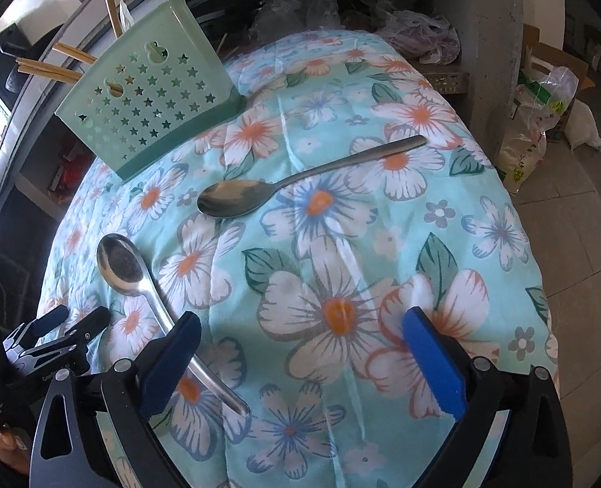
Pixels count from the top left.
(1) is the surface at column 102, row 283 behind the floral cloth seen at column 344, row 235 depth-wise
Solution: Yes
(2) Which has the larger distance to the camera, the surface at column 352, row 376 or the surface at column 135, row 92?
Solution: The surface at column 135, row 92
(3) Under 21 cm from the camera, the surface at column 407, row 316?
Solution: Yes
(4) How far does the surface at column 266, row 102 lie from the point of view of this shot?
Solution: Approx. 20.3 cm
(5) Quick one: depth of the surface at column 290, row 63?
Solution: Approx. 23.9 cm
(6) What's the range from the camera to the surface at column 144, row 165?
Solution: Approx. 23.3 cm
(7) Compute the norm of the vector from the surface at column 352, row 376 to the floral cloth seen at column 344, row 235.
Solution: Approx. 6.9 cm
